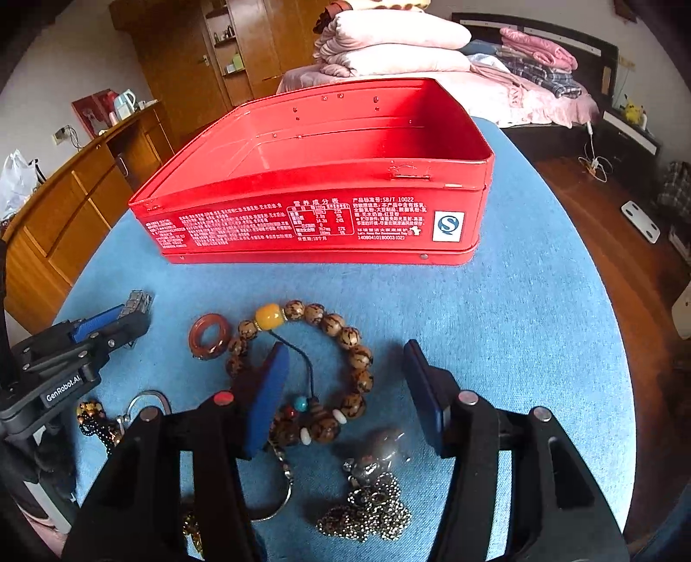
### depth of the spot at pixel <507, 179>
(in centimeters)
20.0 cm

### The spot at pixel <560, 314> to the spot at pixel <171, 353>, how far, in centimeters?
24.0 cm

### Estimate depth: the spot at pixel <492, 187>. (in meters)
0.193 m

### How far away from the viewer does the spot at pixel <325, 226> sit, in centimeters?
14.0 cm

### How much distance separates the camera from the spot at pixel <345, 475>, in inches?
3.6 in

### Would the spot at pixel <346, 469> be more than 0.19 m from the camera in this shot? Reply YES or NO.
NO

